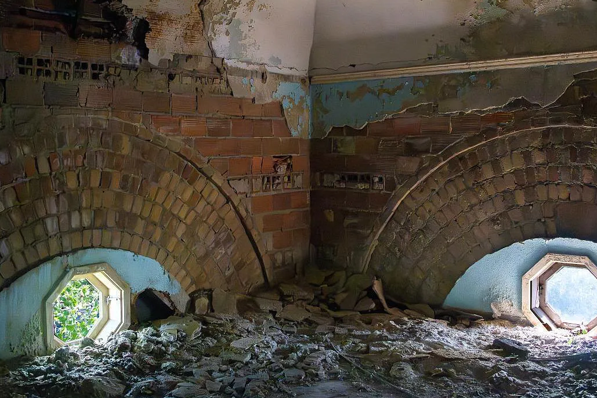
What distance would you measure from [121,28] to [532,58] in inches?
111

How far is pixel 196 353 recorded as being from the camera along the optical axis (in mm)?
3911

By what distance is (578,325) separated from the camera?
15.5ft

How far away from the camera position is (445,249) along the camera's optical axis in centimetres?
492

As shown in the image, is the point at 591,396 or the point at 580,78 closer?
the point at 591,396

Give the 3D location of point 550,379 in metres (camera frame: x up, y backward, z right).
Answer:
(-1.02, -3.51, 1.43)

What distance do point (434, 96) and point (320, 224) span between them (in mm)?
1533

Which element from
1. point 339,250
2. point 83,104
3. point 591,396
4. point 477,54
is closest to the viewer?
point 591,396

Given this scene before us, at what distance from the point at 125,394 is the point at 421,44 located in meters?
3.32

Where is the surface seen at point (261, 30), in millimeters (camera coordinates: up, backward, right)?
(1320, -4799, -287)

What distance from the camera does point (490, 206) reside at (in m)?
4.67

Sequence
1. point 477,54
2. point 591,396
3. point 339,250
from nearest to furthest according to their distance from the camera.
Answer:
point 591,396 < point 477,54 < point 339,250

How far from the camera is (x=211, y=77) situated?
4.60 m

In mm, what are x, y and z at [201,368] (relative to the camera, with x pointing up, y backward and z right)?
(-1003, -3655, -577)

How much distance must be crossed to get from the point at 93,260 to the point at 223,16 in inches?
76.5

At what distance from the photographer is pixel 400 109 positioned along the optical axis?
5026 mm

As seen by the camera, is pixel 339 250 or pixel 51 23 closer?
pixel 51 23

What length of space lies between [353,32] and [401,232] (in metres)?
1.71

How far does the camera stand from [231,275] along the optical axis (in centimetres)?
489

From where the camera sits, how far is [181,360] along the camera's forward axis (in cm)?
378

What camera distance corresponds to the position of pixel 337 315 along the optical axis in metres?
4.82

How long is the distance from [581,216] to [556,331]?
0.97 metres
